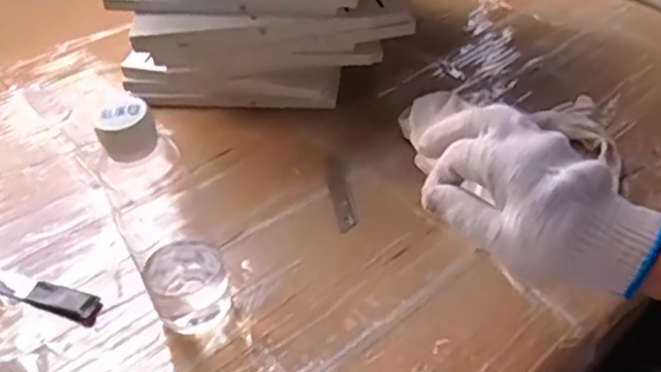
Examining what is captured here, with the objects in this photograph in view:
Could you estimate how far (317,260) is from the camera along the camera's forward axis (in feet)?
1.737

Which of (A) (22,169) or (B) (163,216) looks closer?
(B) (163,216)

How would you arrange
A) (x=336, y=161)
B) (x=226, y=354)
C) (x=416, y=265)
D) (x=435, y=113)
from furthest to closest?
(x=336, y=161)
(x=435, y=113)
(x=416, y=265)
(x=226, y=354)

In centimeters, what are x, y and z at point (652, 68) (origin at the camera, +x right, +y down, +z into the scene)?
(37.5, -13.7, 75.5)

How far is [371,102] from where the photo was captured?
0.722 metres

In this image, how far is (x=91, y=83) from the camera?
2.382 feet

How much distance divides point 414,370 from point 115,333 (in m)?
0.220

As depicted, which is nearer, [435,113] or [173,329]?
[173,329]

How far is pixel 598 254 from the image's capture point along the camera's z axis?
35.1 cm

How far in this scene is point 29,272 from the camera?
0.526 m

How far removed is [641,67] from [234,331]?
56.9 cm

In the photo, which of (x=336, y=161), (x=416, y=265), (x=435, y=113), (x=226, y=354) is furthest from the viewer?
(x=336, y=161)

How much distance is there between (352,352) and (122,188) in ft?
0.865

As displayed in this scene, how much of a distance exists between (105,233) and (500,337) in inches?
13.02

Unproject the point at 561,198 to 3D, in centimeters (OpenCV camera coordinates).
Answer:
(12.5, 0.7, 35.1)

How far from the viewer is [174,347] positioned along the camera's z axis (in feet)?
1.540

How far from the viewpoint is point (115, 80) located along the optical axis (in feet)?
2.374

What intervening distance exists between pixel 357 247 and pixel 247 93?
232 millimetres

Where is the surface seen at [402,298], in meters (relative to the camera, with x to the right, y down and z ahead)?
(0.054, 0.085, 0.491)

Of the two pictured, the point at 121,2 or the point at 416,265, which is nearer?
the point at 416,265

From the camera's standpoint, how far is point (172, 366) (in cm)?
45.7

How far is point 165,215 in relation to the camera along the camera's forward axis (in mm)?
552

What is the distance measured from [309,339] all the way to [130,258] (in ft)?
0.547
